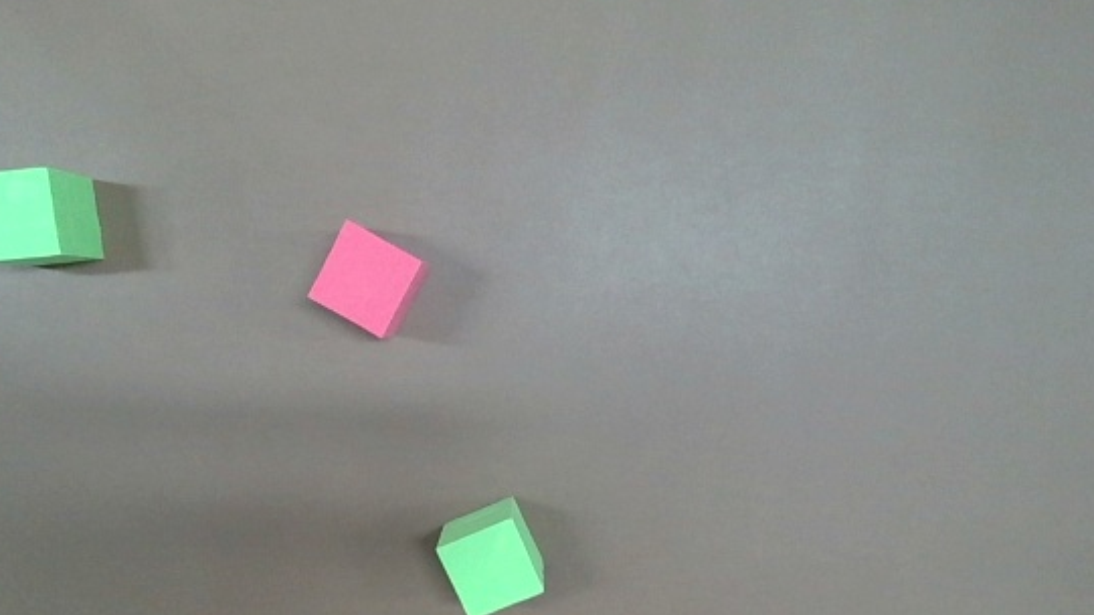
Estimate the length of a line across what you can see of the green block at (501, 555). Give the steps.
Real span ~ 6.4 cm
Edge pixels: (449, 577), (533, 542)
Apparent span = sqrt((533 - 449)**2 + (577 - 542)**2) = 91 px
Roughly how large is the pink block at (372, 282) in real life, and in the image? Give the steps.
Real span ~ 6.3 cm
Edge pixels: (329, 259), (408, 303)
Apparent span = sqrt((408 - 329)**2 + (303 - 259)**2) = 90 px
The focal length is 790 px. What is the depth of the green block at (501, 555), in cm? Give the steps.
Depth = focal length * real span / apparent span = 790 * 6.4 / 91 = 55.6 cm
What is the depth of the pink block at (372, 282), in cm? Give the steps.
Depth = focal length * real span / apparent span = 790 * 6.3 / 90 = 55.3 cm
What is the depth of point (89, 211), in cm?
58.7
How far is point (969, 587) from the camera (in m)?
0.601
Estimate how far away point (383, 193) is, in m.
0.584
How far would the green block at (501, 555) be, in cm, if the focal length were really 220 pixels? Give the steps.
Depth = focal length * real span / apparent span = 220 * 6.4 / 91 = 15.5 cm
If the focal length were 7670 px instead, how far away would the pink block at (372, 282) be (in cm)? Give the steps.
Depth = focal length * real span / apparent span = 7670 * 6.3 / 90 = 536.9 cm
